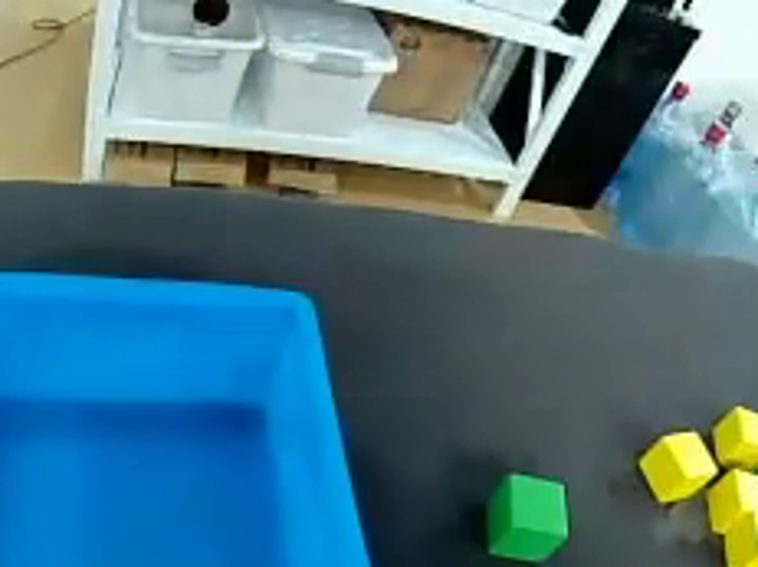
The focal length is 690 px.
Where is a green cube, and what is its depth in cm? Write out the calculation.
Position in the image: (526, 509)
Edge pixels: (528, 476), (528, 562)
Span in pixels = 562 - 476 = 86 px
Physical span ≈ 4.2 cm
Depth = focal length × physical span / span in pixels = 690 × 4.2 / 86 = 33.7 cm
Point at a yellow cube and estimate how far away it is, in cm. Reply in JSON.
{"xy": [674, 467], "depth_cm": 38.7}
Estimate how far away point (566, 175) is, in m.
1.974
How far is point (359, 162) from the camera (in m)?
1.802
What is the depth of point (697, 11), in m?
2.003
